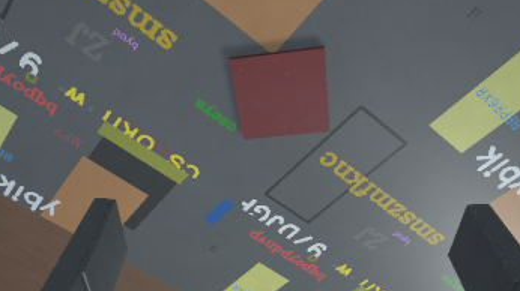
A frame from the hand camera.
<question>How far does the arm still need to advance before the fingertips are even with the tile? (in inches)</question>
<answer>3.5 inches</answer>
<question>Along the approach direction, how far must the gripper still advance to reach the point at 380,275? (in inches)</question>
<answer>3.3 inches</answer>
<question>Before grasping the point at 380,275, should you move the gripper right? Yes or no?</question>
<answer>yes</answer>
